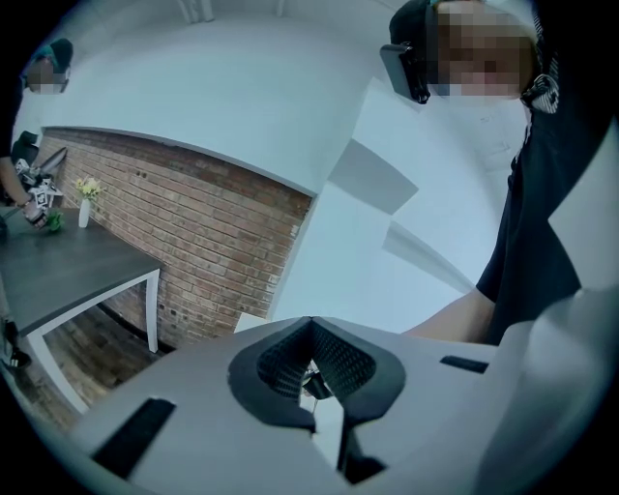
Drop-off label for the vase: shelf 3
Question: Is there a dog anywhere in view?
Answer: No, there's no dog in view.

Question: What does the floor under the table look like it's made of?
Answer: Wood planks

Question: what's the real distance point (186, 255) to the brick wall located at (213, 232)
Measure in centimetres. Format: JSON
Answer: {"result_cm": 21.3}

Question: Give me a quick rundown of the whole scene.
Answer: Fisheye view of an indoor room with a dark-topped table on the left, with a vase of flowers on it. A person in dark clothing with a device on their head is close by on the right, and another person is at the far left. Black gripper jaws are at the bottom of the frame.

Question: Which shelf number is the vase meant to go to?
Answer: Shelf 3

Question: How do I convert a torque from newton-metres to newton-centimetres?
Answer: Multiply the newton-metre value by 100 to get newton-centimetres.

Question: Find the depth of point (184, 198). Measure in centimetres. Format: JSON
Answer: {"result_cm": 62.9}

Question: Compared with the brick wall located at (213, 232), is point (388, 328) farther from the camera? Format: JSON
Answer: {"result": true}

